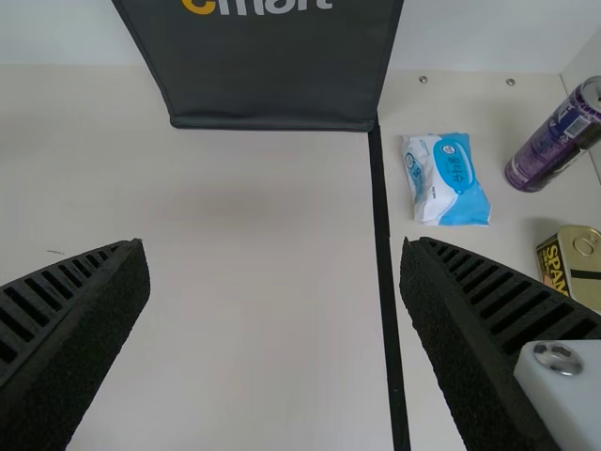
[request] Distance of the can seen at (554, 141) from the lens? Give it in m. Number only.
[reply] 0.421
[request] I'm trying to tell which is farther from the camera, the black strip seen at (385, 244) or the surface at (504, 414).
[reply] black strip seen at (385, 244)
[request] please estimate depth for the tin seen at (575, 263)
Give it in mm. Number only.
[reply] 411
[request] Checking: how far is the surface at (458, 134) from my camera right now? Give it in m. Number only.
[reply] 0.484
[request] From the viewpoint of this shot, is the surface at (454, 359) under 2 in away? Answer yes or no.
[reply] No.
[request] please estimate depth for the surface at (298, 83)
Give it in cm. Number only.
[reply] 46.5
